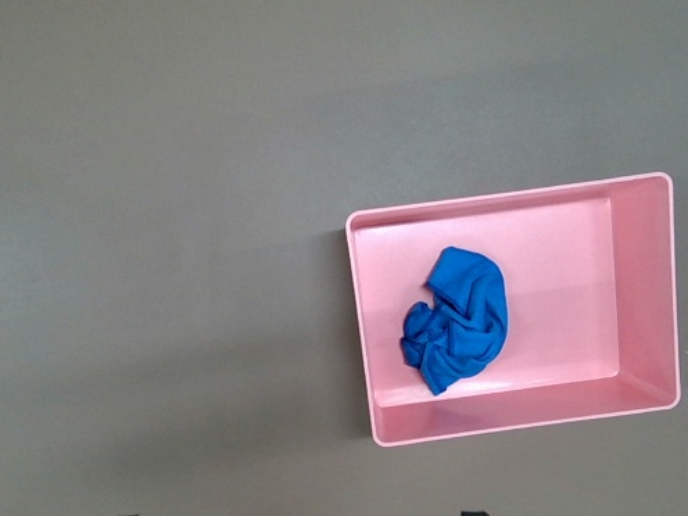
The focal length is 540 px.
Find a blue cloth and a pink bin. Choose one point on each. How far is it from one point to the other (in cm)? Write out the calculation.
Blue cloth: at (452, 339), depth ≈ 59.8 cm
Pink bin: at (581, 250), depth ≈ 62.2 cm
Difference in the image plane ≈ 18.7 cm
Depth difference = 62.2 - 59.8 = 2.4 cm
Straight-line distance = √(difference in the image plane² + depth difference²) = √(18.7² + 2.4²) = 18.9 cm
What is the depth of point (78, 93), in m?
0.592
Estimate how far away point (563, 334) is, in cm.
63.8
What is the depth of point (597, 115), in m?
0.596
